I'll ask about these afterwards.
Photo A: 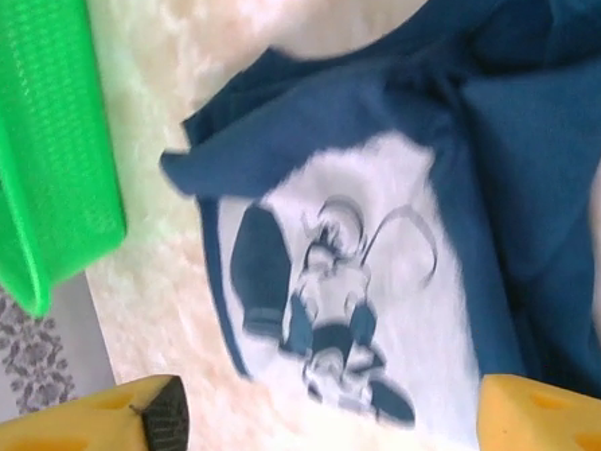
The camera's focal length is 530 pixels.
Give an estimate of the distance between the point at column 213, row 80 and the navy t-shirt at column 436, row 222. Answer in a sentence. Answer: It's about 205 mm.
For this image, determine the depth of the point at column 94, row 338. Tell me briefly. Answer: Maybe 738 mm.
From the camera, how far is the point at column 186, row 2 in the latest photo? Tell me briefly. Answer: 335 mm, roughly.
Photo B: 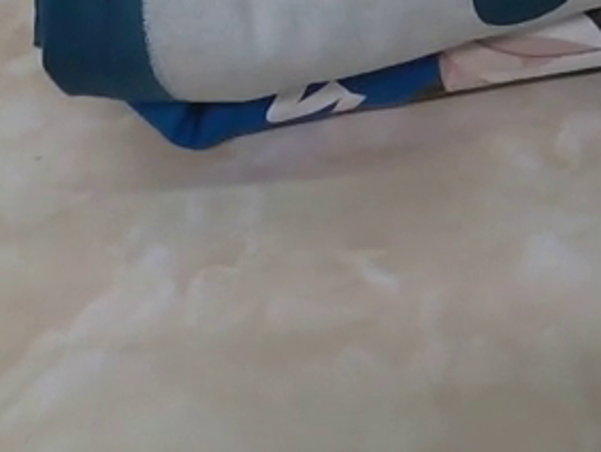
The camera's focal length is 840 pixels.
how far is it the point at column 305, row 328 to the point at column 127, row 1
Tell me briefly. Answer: Approximately 98 mm.
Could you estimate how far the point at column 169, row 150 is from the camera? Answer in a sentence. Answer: Its depth is about 280 mm.
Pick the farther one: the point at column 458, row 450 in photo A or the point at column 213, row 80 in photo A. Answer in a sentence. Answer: That's the point at column 213, row 80 in photo A.
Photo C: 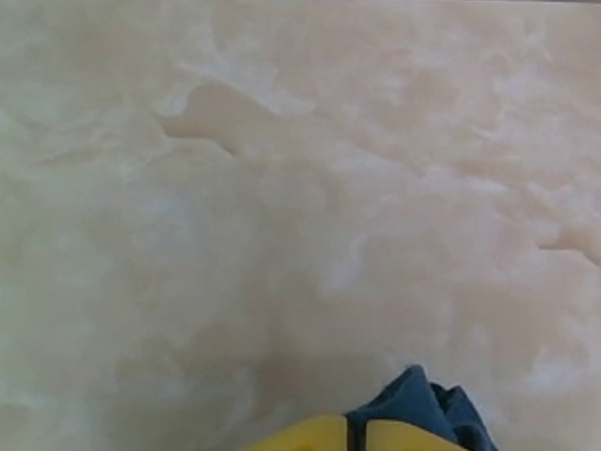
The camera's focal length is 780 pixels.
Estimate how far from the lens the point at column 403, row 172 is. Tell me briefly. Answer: About 314 mm from the camera.
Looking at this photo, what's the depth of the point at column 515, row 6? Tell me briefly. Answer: Estimated at 338 mm.
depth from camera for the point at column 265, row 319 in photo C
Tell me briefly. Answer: 294 mm from the camera.
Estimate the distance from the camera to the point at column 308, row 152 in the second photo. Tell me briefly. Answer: Maybe 273 mm.
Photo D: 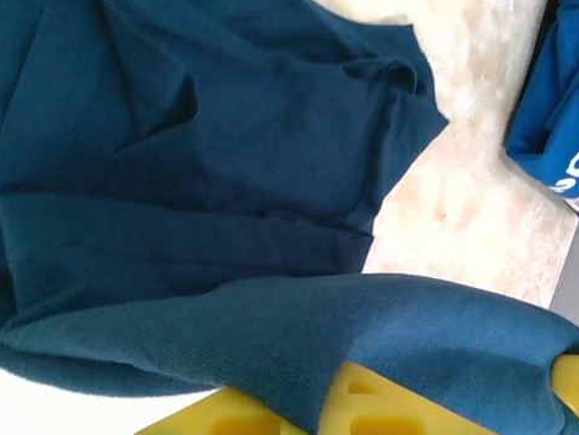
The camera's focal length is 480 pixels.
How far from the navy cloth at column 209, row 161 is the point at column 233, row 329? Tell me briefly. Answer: Just about 155 mm.
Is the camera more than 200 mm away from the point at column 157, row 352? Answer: No
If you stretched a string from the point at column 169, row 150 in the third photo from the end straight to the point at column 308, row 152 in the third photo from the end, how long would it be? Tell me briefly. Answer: 46 mm or so.
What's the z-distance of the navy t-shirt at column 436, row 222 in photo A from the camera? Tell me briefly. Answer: Depth: 191 mm.
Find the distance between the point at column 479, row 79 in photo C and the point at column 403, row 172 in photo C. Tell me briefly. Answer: Just about 56 mm.
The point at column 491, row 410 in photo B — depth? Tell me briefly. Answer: Close to 209 mm.
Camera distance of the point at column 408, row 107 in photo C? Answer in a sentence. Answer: The point at column 408, row 107 in photo C sits about 320 mm away.
